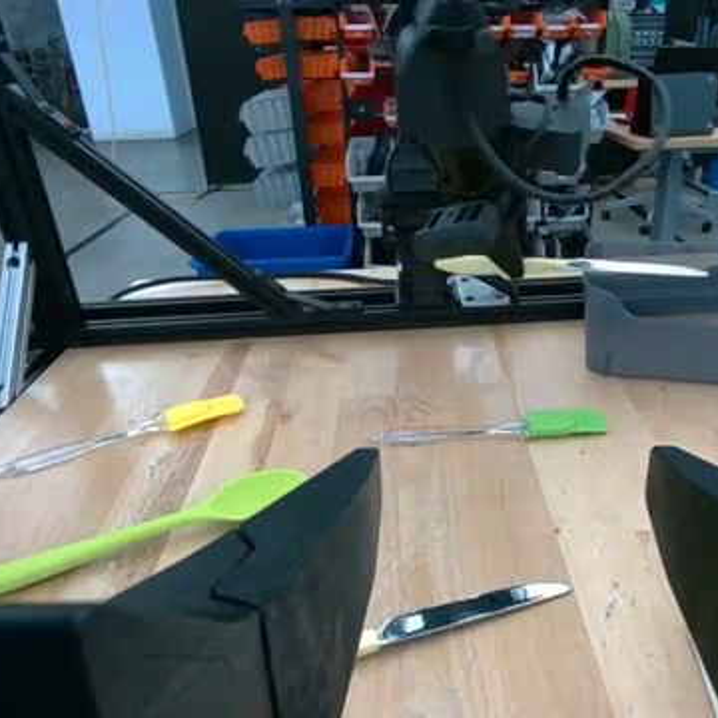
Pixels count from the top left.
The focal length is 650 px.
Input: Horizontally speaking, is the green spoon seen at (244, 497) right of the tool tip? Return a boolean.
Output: false
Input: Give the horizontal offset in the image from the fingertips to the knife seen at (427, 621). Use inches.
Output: 1 inch left
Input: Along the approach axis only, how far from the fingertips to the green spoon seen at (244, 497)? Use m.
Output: roughly 0.25 metres
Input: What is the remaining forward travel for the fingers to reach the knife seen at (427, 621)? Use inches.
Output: roughly 7 inches
